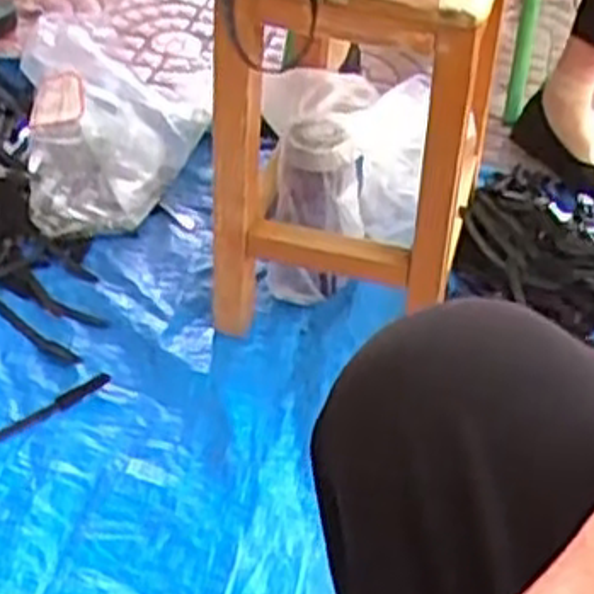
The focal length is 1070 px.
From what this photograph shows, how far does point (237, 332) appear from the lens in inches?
41.59

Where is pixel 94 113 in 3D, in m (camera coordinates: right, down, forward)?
(-0.223, -0.202, 1.197)

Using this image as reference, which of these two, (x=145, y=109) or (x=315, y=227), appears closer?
(x=315, y=227)

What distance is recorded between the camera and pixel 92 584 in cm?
83.5

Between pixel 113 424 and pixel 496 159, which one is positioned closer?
pixel 113 424

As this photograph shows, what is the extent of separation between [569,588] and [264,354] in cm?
73.3

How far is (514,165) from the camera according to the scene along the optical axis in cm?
124.6

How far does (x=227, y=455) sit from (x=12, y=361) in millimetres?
232

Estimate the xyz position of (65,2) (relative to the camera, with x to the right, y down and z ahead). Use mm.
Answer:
(-324, -411, 1524)

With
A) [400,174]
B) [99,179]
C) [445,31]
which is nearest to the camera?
[445,31]

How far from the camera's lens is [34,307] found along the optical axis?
42.03 inches

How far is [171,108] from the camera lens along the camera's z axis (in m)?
1.244

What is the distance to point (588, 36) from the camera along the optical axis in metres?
1.195

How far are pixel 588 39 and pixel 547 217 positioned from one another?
21.1cm

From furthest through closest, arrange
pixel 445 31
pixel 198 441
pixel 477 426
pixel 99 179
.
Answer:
pixel 99 179
pixel 198 441
pixel 445 31
pixel 477 426

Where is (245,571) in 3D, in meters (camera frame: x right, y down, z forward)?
(-0.040, 0.217, 0.842)

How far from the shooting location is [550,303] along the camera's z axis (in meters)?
1.053

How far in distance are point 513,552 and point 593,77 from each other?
36.63 inches

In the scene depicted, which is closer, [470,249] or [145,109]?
[470,249]

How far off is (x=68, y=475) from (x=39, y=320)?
200 mm

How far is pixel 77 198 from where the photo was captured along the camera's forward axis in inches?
45.30

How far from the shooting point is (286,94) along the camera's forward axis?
1.017 meters

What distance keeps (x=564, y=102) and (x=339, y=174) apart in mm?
348
